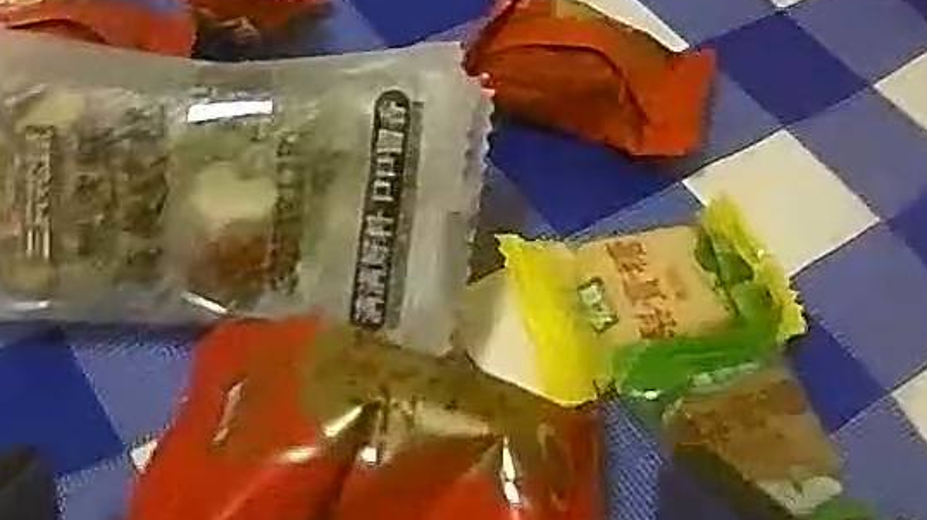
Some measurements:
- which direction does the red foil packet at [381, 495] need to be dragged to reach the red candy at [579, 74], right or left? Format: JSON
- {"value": "right"}
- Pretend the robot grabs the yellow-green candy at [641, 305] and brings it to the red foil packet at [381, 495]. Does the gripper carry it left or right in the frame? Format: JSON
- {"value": "left"}
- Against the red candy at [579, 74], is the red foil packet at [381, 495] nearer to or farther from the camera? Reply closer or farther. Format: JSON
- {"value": "closer"}
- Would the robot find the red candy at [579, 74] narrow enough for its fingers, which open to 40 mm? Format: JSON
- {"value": true}
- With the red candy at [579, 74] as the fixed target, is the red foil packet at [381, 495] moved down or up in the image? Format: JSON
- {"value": "up"}
